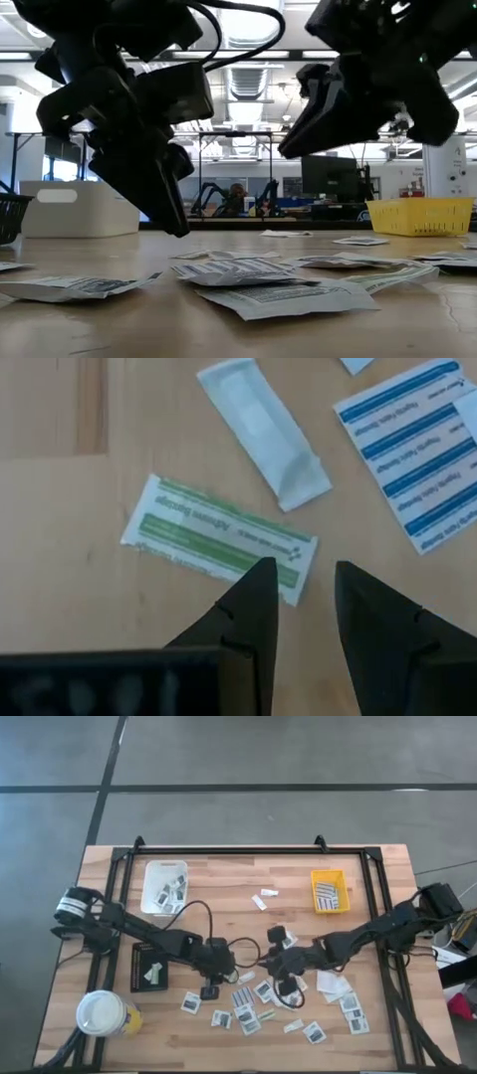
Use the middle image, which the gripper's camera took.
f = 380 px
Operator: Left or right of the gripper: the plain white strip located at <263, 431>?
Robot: Left
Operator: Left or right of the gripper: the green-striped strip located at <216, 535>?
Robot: Left
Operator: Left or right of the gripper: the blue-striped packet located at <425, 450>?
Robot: Right
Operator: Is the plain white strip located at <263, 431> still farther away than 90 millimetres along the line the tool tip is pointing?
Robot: No
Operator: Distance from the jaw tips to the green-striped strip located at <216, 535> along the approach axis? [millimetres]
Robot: Around 18 millimetres
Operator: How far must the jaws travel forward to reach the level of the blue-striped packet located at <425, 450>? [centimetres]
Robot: Around 4.5 centimetres
